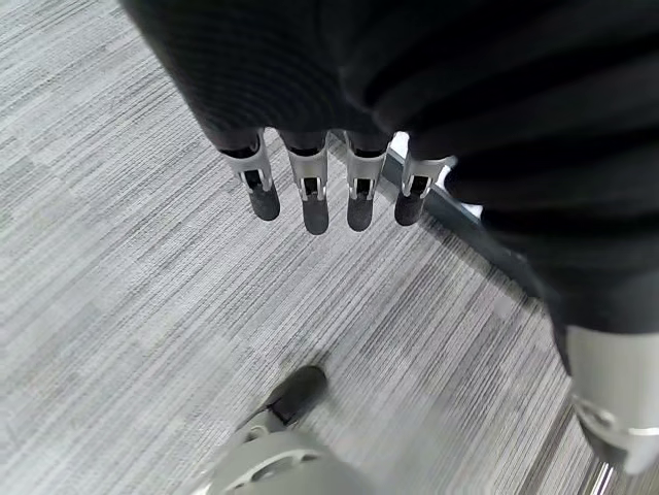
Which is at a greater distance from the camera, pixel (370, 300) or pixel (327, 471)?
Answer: pixel (370, 300)
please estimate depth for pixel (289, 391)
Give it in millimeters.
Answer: approximately 533 mm
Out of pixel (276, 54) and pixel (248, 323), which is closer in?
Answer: pixel (276, 54)
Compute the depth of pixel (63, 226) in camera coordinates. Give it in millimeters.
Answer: approximately 557 mm
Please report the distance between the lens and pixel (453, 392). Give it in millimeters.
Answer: approximately 582 mm
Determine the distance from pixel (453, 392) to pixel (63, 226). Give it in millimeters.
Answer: approximately 743 mm
